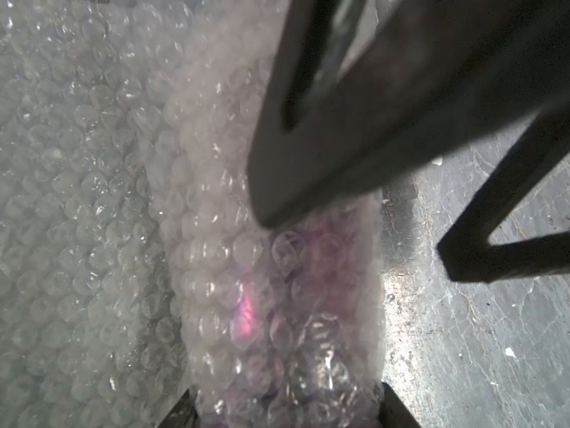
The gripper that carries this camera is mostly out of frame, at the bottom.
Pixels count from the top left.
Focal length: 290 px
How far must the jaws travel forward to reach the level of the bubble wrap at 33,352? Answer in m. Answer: It's 0.02 metres.
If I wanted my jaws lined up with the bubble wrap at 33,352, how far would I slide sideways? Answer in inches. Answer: 4 inches left.
